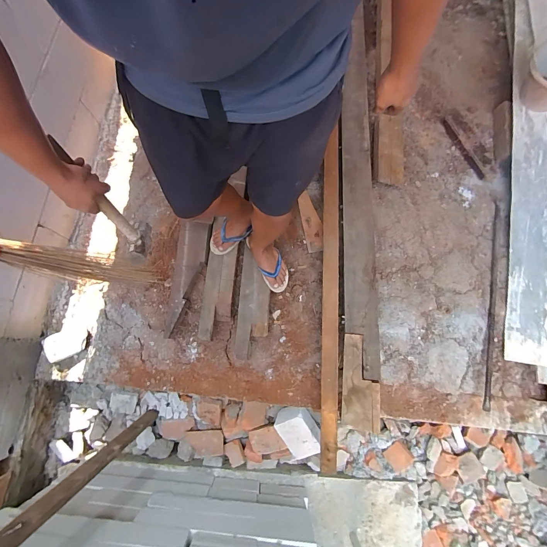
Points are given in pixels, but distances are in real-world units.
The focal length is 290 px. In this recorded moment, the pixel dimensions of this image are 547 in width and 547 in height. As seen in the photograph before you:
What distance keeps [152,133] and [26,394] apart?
1333mm

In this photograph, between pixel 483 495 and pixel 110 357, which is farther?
pixel 483 495

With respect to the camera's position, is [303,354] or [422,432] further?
[422,432]

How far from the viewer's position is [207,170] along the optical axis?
0.61 m

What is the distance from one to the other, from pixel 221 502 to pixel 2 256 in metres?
1.16

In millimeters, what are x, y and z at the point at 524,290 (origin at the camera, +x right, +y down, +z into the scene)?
(1127, 77, 1320)

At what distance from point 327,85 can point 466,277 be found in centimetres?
121.5

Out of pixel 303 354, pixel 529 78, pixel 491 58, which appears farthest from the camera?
pixel 491 58

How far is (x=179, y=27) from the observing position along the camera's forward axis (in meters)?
0.23

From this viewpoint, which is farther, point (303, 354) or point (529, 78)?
point (529, 78)

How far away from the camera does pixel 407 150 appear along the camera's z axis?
1.51 meters

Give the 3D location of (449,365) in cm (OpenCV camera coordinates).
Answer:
(75.3, 39.4, 125.7)

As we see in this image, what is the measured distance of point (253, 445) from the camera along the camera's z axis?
4.533 feet

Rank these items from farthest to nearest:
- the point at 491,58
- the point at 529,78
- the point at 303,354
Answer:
1. the point at 491,58
2. the point at 529,78
3. the point at 303,354

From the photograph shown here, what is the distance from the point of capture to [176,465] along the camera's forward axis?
1.42 m

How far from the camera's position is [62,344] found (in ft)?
4.22

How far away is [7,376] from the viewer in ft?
3.77

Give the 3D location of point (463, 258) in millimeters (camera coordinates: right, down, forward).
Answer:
(875, -69, 1354)

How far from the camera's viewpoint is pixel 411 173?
4.864 feet

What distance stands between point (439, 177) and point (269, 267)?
1.06 metres

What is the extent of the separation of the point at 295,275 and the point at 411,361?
0.63 m

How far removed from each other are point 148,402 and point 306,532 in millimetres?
898

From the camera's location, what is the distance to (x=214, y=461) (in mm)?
1442
